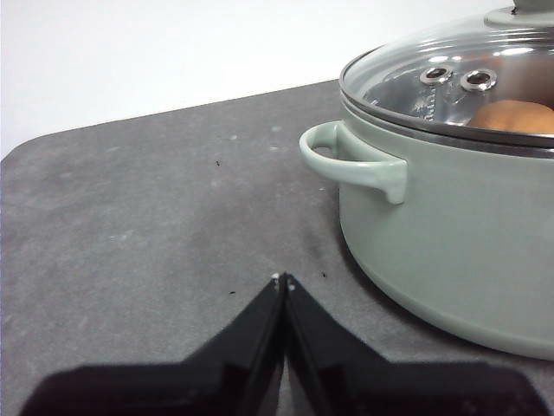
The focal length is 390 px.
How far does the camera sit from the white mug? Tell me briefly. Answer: There isn't a white mug in this view.
Which of these is closer to the viewer: the pot located at (449, 234) or pixel (270, 48)? Answer in a sentence. Answer: Between the pot located at (449, 234) and pixel (270, 48), the one closer to the camera is the pot located at (449, 234).
Give the pixel coordinates of an orange-brown potato. Answer: (516, 116)
